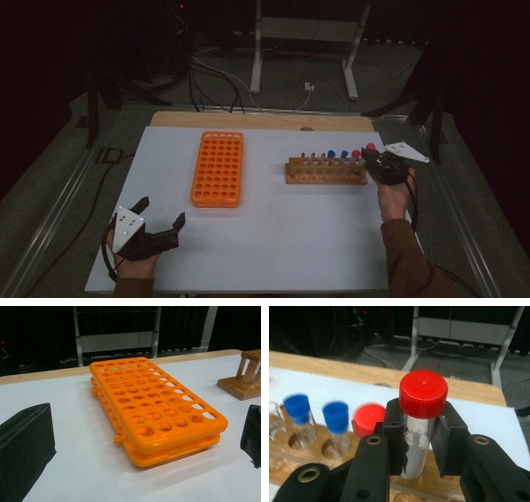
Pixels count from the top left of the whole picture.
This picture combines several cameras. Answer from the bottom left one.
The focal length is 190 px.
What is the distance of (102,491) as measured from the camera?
201mm

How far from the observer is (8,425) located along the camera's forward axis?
68 mm

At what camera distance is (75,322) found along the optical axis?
5.112 feet

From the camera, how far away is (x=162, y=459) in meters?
0.220

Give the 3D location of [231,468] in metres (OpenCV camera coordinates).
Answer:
(0.123, 0.078, 0.233)

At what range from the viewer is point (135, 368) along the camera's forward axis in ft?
1.190

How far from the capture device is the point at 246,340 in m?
1.246

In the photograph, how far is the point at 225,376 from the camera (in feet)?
1.527

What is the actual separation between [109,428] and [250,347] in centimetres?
129.4

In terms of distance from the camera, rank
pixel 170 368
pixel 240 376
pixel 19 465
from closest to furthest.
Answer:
pixel 19 465 < pixel 240 376 < pixel 170 368

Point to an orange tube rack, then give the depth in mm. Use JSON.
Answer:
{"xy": [154, 407], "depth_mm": 254}

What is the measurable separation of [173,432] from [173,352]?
2.488 meters

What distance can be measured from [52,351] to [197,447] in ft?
5.372

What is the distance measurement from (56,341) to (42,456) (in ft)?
5.487

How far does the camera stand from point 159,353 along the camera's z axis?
248.0 centimetres

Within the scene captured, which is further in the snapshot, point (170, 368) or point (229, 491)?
point (170, 368)

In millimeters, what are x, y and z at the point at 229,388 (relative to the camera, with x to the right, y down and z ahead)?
(200, -32, 388)

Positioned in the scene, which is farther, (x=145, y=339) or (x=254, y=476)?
(x=145, y=339)
